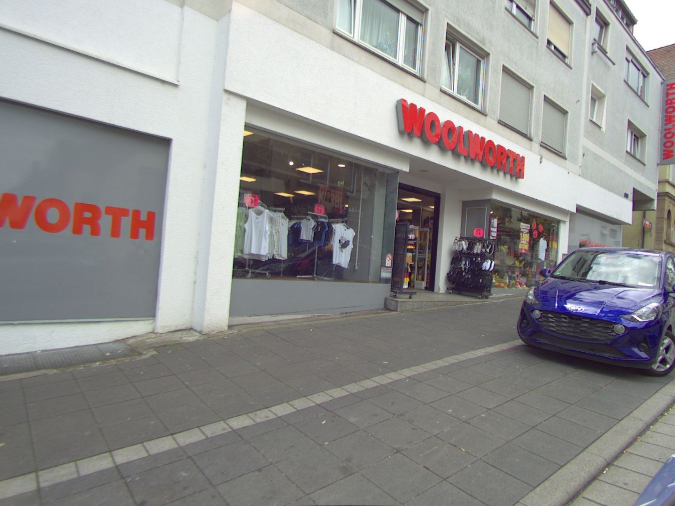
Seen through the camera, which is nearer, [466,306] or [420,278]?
[466,306]

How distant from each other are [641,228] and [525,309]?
74.3 feet

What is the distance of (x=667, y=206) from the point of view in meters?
22.2

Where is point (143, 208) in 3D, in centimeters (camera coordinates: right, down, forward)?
(-262, -59, 575)

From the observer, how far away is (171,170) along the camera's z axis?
5.87 metres

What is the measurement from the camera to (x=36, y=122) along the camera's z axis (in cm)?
497

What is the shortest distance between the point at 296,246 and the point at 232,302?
2427mm

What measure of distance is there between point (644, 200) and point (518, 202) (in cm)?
1320

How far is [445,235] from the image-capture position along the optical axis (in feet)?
36.7

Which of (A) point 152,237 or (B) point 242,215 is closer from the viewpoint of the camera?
(A) point 152,237

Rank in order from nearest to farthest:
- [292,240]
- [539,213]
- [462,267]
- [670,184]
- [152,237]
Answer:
[152,237], [292,240], [462,267], [539,213], [670,184]

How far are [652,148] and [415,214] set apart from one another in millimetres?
11909

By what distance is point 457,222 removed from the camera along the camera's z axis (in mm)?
11545

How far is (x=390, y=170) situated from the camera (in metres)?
8.78

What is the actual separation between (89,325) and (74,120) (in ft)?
8.07

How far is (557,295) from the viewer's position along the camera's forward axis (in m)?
5.37

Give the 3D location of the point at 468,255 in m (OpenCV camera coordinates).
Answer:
(3.46, 0.07, 10.93)

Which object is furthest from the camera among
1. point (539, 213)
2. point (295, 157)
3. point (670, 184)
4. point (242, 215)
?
point (670, 184)

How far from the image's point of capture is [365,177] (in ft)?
29.4

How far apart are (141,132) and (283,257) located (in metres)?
3.98

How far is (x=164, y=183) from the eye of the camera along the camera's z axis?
19.3 feet

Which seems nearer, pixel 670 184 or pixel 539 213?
pixel 539 213

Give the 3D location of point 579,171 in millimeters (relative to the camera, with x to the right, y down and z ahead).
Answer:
(8078, -2605, 13705)
